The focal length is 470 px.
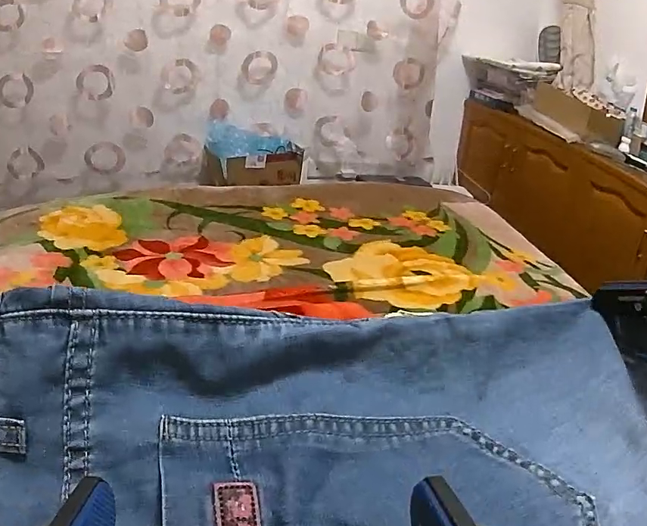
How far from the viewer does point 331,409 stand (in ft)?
0.615

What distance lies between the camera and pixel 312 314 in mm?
764

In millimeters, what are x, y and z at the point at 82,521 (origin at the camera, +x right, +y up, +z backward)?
(-50, -53, -77)

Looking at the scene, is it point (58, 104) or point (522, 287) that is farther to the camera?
point (58, 104)

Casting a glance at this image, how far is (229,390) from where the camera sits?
18.2cm

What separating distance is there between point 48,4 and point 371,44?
1.256 metres

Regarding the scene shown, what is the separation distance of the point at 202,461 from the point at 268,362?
52 millimetres

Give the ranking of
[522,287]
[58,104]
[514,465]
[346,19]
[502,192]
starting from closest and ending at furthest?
1. [514,465]
2. [522,287]
3. [58,104]
4. [346,19]
5. [502,192]

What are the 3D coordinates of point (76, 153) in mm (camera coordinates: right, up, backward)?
(-925, 470, -1605)

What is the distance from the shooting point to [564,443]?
0.189 metres

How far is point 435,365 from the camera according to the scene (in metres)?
0.219

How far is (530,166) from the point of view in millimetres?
1761

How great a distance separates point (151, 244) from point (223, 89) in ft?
3.343

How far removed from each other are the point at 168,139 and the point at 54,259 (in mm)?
1022

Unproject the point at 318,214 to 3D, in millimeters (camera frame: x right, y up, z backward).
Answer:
(-12, 121, -1161)

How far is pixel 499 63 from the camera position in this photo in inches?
72.24

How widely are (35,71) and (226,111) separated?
76.6 cm

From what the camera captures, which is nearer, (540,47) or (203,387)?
(203,387)

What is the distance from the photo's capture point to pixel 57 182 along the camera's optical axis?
5.322 ft

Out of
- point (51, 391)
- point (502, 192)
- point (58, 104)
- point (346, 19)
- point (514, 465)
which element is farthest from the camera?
point (502, 192)

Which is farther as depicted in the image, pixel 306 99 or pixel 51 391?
pixel 306 99

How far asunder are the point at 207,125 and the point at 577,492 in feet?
5.957

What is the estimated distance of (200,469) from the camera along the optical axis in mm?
150
